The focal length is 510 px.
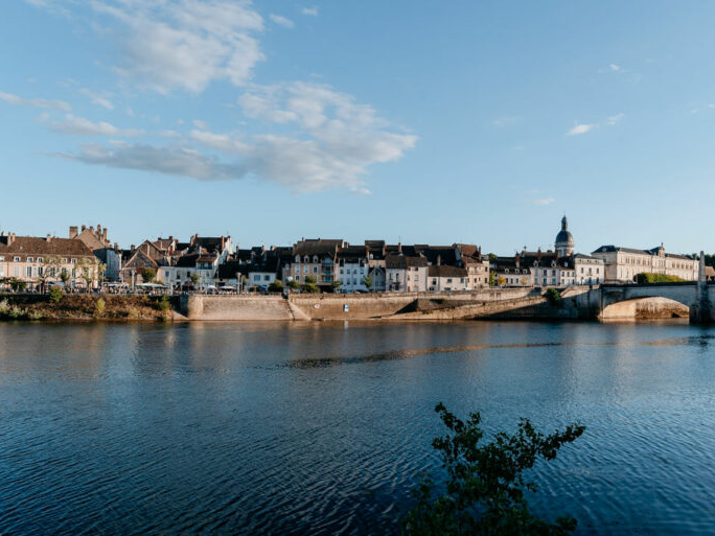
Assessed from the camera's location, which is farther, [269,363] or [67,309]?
[67,309]

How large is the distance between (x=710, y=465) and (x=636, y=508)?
19.9 ft

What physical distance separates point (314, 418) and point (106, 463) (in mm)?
9773

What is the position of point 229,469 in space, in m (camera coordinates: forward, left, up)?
(18.73, 4.78, -7.54)

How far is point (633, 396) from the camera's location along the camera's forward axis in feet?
104

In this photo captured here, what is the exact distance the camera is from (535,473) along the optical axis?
19062 millimetres

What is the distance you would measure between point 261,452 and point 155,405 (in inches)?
375

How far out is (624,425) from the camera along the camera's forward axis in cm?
2527

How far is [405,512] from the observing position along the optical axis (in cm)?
1577

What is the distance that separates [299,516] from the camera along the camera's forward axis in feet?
50.8

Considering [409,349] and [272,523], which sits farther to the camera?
[409,349]

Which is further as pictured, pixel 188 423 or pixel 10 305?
pixel 10 305

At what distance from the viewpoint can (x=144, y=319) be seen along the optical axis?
243ft

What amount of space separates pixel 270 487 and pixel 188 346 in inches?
1326

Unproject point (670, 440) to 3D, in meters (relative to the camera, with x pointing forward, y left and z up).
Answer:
(23.13, -14.16, -7.83)

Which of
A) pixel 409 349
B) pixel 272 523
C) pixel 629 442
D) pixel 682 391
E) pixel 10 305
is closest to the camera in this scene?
pixel 272 523

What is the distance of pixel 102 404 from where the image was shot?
26847mm

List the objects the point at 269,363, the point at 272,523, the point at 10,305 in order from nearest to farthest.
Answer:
1. the point at 272,523
2. the point at 269,363
3. the point at 10,305

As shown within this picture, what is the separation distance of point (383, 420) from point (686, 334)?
60.4 meters

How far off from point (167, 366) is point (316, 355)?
41.4ft

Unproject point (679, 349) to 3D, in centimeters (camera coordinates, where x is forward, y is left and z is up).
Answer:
(5327, -3357, -854)

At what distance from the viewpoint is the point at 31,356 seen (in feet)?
131

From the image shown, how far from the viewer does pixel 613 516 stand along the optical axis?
16.0 meters
